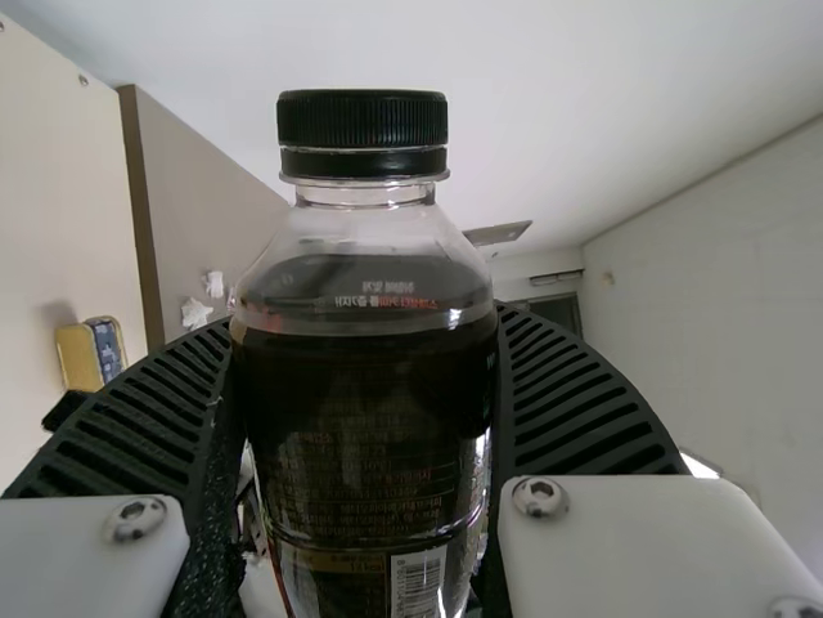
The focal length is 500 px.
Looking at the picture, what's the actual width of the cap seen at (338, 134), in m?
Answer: 0.016 m
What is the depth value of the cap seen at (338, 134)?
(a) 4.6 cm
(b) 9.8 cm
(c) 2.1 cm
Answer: b
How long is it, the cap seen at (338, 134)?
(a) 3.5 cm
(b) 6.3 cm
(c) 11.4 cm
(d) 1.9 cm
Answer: a
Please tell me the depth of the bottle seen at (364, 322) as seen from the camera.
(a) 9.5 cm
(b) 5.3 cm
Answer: a
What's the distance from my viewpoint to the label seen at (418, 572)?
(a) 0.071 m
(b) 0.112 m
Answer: b
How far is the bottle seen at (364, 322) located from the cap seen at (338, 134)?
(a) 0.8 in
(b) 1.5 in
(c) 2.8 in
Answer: b
